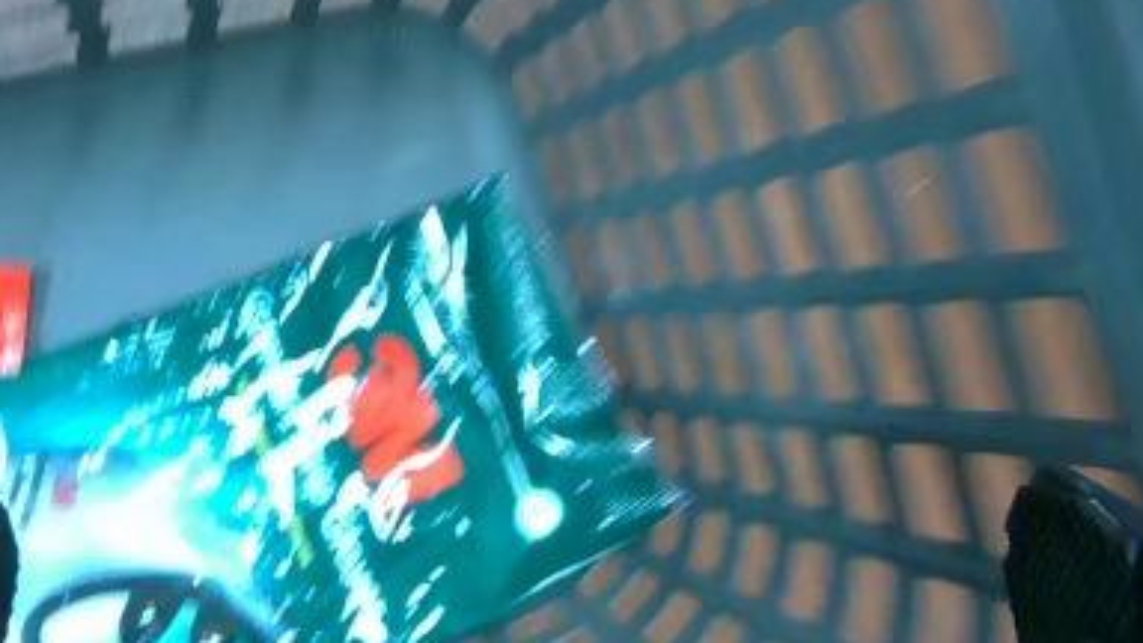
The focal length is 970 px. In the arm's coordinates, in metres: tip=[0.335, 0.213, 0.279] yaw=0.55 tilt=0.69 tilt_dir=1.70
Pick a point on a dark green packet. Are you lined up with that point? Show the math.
Dark green packet: at (311, 468)
Going straight down, the gripper lands at: (275, 394)
Error right in the picture ≈ 0.012 m
Error up in the picture ≈ -0.025 m
Picture right, in the arm's axes = (cos(yaw), sin(yaw)) = (cos(0.55), sin(0.55)) = (0.853, 0.523)
Picture up, in the arm's axes = (-sin(yaw), cos(yaw)) = (-0.523, 0.853)
Move = error right × picture right + error up × picture up = 0.012 × (0.853, 0.523) + (-0.025) × (-0.523, 0.853) = (0.023, -0.015) m
Goal = tip + move = (0.335, 0.213) + (0.023, -0.015) = (0.358, 0.198) m
Length of the move = √(0.023² + (-0.015)²) = 0.027 m
Lined up (within 0.02 m)? 0.027 ≥ 0.02, so no
